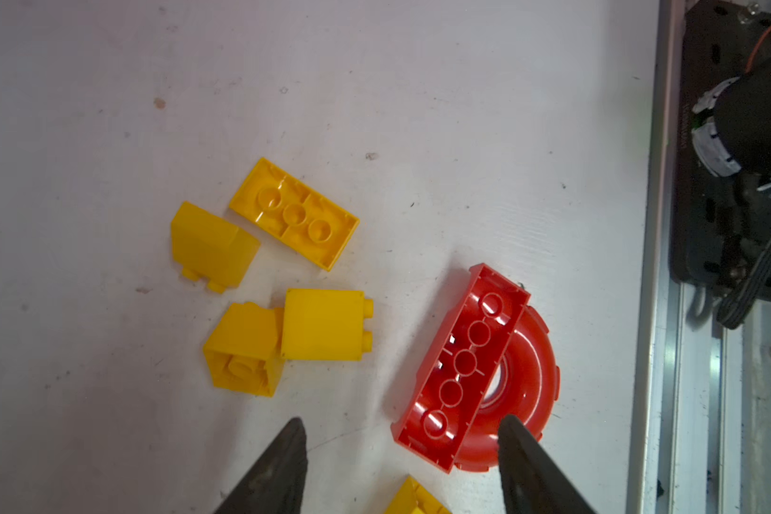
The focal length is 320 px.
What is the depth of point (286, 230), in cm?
17.1
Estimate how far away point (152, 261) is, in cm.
18.3
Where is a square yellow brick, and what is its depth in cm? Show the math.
Pixel: (324, 334)
Opposite edges: (284, 324), (363, 326)
Size in the image = sqrt((363 - 284)^2 + (326 - 324)^2) = 79 px
Real size: about 3.8 cm
Distance from the camera = focal length * real size / size in the image = 320 * 3.8 / 79 = 15.4 cm
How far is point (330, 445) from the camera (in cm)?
17.2
